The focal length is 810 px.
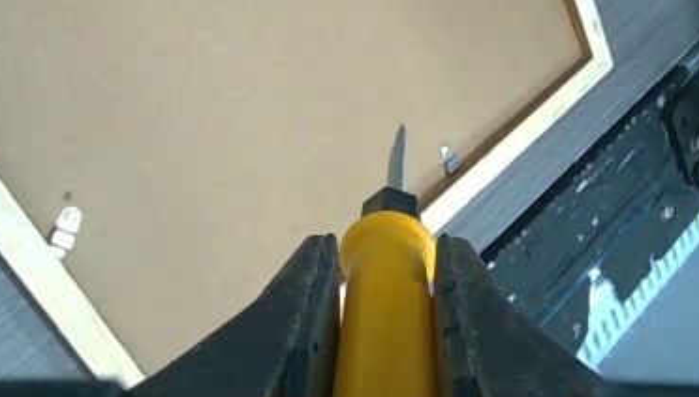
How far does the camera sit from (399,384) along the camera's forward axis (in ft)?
0.342

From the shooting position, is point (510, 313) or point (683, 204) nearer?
point (510, 313)

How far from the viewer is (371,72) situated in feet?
1.325

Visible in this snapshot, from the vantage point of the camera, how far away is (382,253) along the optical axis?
0.131 m

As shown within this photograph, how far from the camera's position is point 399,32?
410 millimetres

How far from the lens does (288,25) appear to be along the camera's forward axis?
0.372m

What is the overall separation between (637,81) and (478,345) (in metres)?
0.488

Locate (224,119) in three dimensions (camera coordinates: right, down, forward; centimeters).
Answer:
(-5.5, -3.5, 36.2)

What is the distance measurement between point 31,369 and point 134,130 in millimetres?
103

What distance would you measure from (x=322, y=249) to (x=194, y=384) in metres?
0.054

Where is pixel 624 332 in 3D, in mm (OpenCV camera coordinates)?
(192, 92, 560)

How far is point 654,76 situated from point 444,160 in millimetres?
203

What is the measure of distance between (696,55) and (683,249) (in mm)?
142

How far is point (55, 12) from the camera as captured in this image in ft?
1.030

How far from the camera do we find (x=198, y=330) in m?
0.371

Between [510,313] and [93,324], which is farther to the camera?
[93,324]

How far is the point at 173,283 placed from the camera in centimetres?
36.0

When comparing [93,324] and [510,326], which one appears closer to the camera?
[510,326]

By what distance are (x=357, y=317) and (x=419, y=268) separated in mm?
16

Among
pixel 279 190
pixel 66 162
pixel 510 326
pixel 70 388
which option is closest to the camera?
pixel 70 388

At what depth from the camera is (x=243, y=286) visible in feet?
1.253

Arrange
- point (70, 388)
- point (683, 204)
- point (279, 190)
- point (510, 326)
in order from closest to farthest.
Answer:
point (70, 388) → point (510, 326) → point (279, 190) → point (683, 204)

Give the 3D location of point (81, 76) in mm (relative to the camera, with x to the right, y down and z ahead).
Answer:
(-105, -48, 323)
